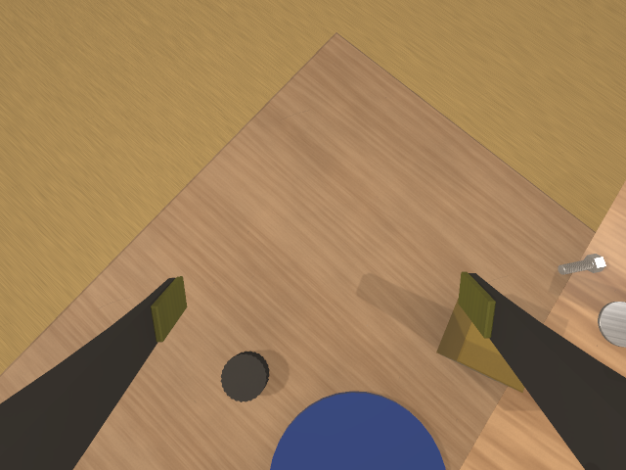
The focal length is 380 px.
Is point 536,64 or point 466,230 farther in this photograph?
point 536,64

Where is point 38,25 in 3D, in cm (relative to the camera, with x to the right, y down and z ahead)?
(-90.7, -69.0, 124.3)

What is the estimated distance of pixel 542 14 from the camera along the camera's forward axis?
1220 millimetres

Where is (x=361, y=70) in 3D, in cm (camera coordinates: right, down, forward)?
(3.2, -10.9, 25.0)

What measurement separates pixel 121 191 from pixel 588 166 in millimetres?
1403

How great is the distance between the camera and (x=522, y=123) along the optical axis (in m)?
1.153

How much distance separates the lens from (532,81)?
3.864 feet

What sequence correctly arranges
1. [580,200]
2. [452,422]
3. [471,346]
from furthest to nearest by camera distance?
[580,200] → [452,422] → [471,346]

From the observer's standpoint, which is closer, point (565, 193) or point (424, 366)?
point (424, 366)

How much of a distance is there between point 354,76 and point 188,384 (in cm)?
21.7

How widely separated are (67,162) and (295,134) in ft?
3.902

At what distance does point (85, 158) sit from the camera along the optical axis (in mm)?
1157

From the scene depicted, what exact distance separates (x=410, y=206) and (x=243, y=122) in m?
1.031

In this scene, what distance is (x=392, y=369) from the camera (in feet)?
0.707

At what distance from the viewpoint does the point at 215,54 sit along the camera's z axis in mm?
1214

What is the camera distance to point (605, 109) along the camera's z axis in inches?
45.56

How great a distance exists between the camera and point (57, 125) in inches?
46.37
